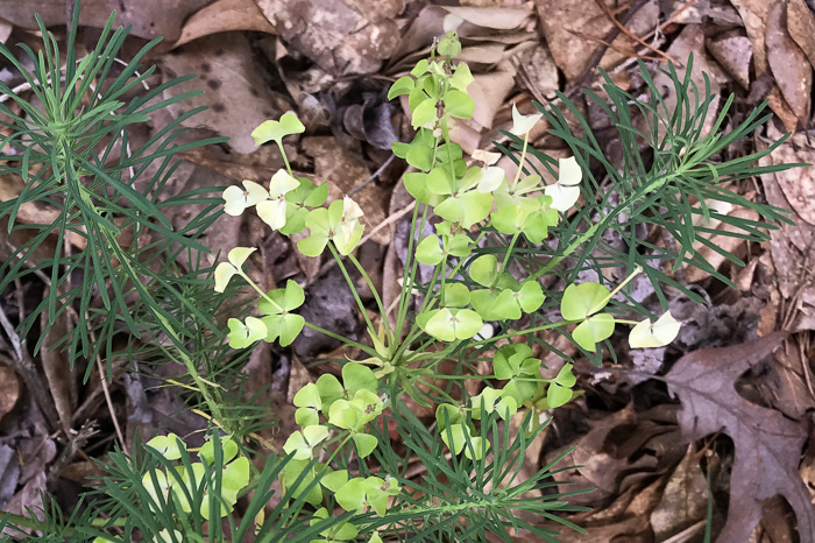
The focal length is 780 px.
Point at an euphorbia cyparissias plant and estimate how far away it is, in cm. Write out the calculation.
Position in the image: (443, 297)
Opposite edges: (334, 535), (512, 108)
Size in pixels = √((512 − 334)² + (535 − 108)²) = 463 px
Actual size ≈ 10.9 cm
Depth = focal length × actual size / size in pixels = 780 × 10.9 / 463 = 18.4 cm
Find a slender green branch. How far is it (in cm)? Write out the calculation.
Position in the image: (353, 289)
Opposite edges: (330, 244), (375, 336)
Size in pixels = √((375 − 330)² + (336 − 244)²) = 102 px
Actual size ≈ 2.6 cm
Depth = focal length × actual size / size in pixels = 780 × 2.6 / 102 = 19.9 cm
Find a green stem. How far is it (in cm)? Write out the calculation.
Position in the image: (307, 323)
Opposite edges: (238, 274), (376, 355)
Size in pixels = √((376 − 238)² + (355 − 274)²) = 160 px
Actual size ≈ 4.2 cm
Depth = focal length × actual size / size in pixels = 780 × 4.2 / 160 = 20.5 cm
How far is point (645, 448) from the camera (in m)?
0.313
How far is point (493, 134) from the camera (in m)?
0.319
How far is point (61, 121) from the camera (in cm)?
17.6
